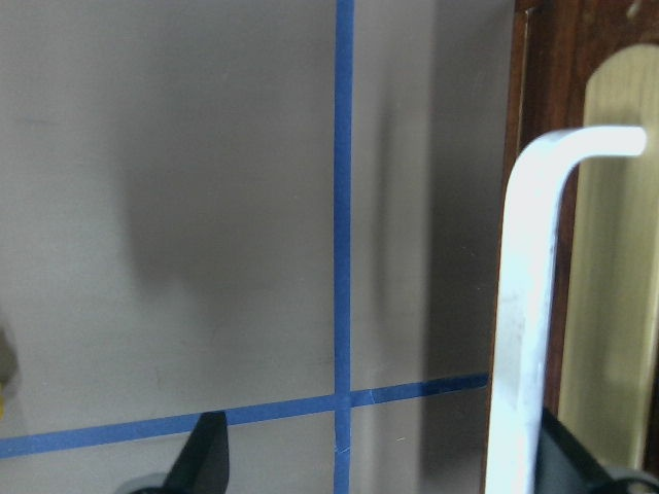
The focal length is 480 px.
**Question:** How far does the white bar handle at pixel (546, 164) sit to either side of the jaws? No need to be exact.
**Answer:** Right by 2 inches.

